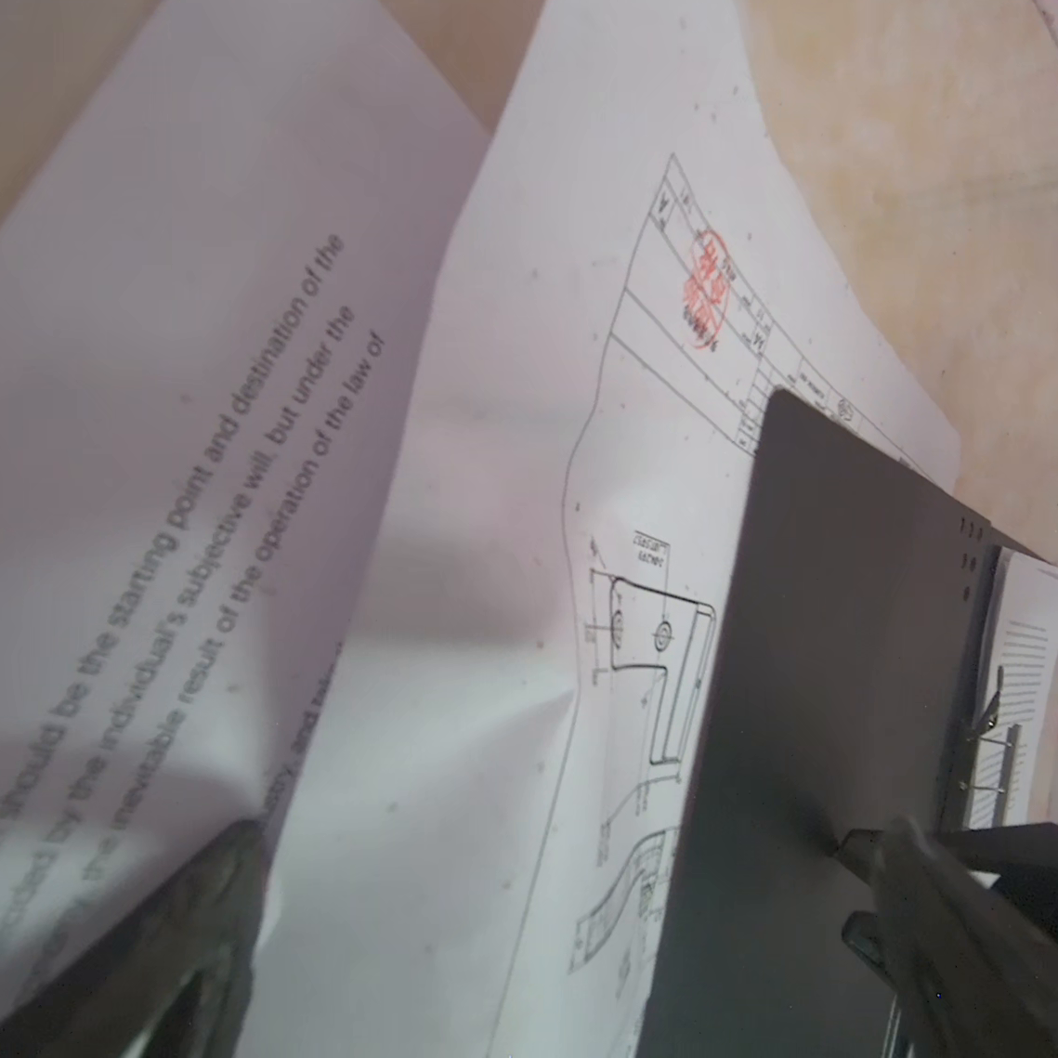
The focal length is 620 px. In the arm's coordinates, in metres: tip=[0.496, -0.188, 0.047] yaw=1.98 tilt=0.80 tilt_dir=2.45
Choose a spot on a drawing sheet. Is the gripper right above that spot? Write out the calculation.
Drawing sheet: pixel (566, 427)
Where the gripper would land: (436, 765)
Error right in the picture ~ 0.032 m
Error up in the picture ~ 0.059 m
Picture right, in the arm's axes = (cos(yaw), sin(yaw)) = (cos(1.98), sin(1.98)) = (-0.398, 0.917)
Picture up, in the arm's axes = (-sin(yaw), cos(yaw)) = (-0.917, -0.398)
Move = error right * picture right + error up * picture up = 0.032 * (-0.398, 0.917) + 0.059 * (-0.917, -0.398) = (-0.067, 0.006) m
Target = tip + move = (0.496, -0.188) + (-0.067, 0.006) = (0.429, -0.182) m
Length of the move = sqrt((-0.067)**2 + 0.006**2) = 0.067 m
Lined up (within 0.02 m)? 0.067 >= 0.02, so no
